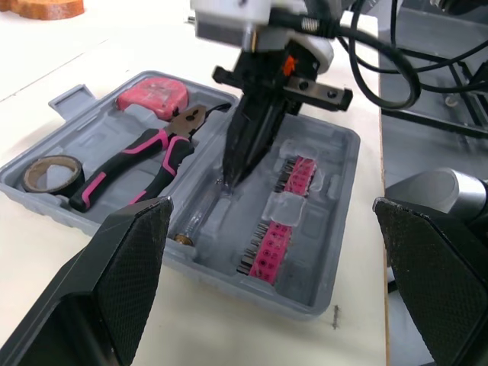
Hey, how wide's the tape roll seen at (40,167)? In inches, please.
My estimate is 1.7 in.

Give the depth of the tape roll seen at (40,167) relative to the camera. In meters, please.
It's 0.230 m away.

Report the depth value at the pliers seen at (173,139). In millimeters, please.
Looks like 263 mm.

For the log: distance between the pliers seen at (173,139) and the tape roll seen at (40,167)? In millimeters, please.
approx 106 mm

